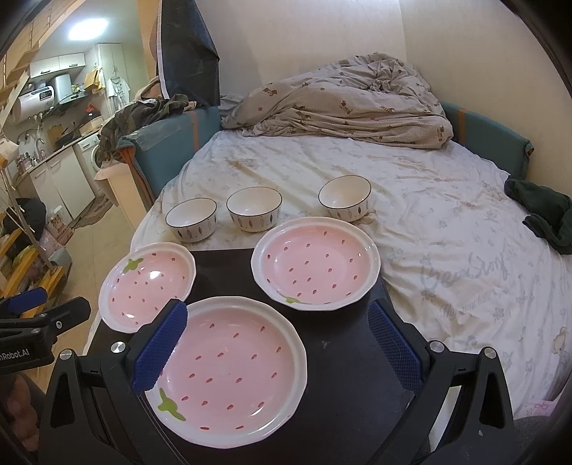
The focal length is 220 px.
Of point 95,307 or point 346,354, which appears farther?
point 95,307

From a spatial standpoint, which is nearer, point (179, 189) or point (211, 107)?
point (179, 189)

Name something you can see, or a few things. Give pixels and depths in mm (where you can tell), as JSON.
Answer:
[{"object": "rumpled duvet", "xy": [340, 104], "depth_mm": 880}, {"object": "dark green cloth", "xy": [543, 215]}]

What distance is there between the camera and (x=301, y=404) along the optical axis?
192 mm

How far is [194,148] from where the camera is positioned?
0.882 meters

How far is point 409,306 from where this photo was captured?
261mm

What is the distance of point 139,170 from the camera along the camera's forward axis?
0.523m

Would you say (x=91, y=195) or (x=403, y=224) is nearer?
(x=403, y=224)

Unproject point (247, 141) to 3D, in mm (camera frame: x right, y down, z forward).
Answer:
(-141, -452, 961)

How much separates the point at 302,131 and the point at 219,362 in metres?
1.027

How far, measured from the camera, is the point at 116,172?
739 mm

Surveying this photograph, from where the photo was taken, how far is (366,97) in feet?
2.761

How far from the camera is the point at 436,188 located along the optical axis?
48.4 cm

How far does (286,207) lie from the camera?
1.643ft

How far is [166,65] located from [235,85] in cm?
64.6

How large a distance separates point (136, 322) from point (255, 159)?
641 mm

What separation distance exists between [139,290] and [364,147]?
2.783 feet

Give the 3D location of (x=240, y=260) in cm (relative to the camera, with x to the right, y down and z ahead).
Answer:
(-6.5, 4.0, 38.2)
